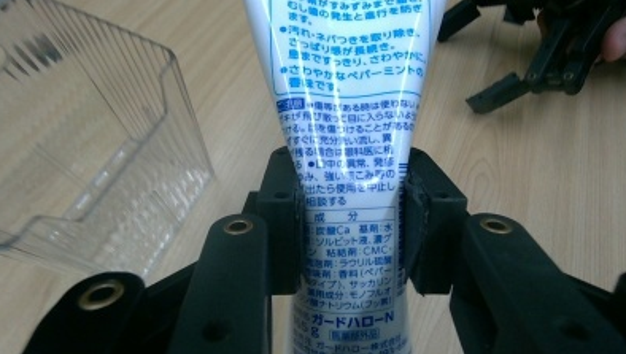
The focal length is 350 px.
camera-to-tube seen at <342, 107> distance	8.8 cm
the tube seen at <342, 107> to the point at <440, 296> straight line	17.2 cm
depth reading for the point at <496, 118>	28.3 cm
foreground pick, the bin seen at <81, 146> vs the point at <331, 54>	the point at <331, 54>
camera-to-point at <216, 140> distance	27.1 cm
